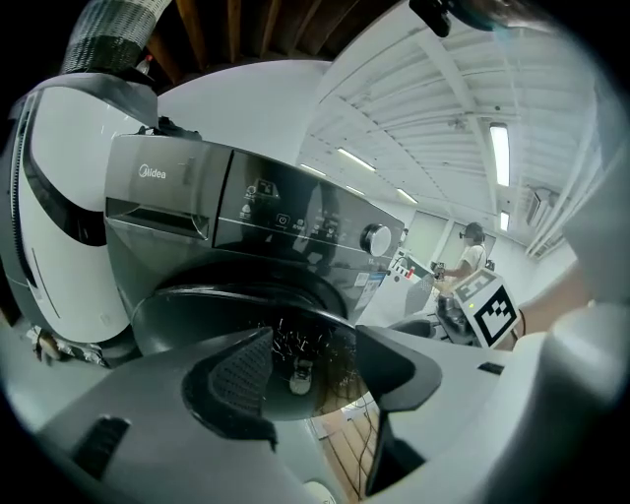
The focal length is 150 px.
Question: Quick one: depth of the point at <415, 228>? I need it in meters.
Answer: 5.083 m

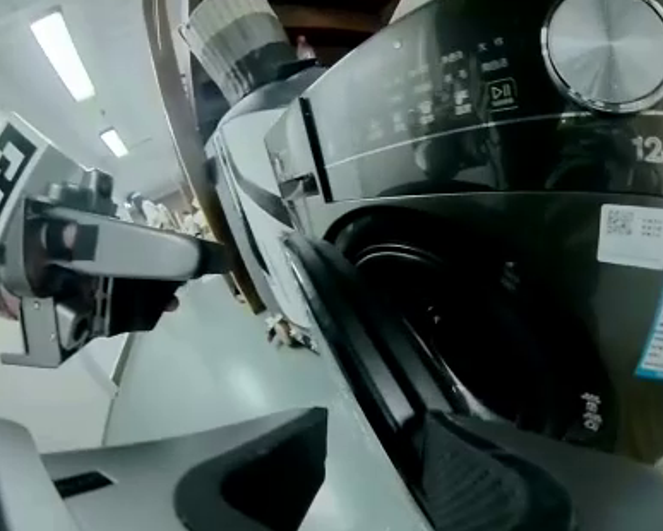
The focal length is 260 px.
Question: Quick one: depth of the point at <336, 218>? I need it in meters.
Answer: 0.328 m

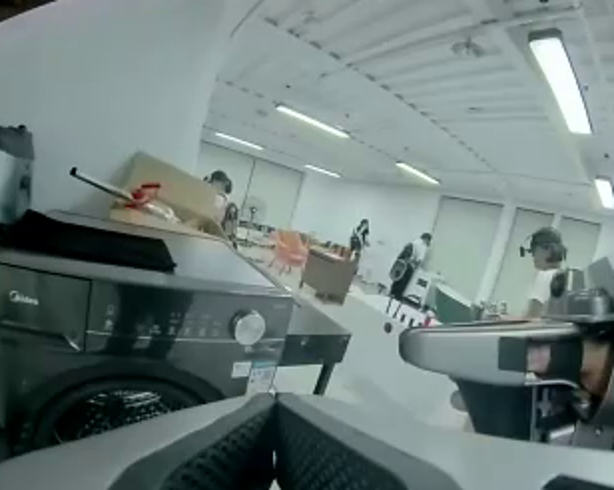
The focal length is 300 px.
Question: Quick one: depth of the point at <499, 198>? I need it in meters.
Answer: 5.242 m

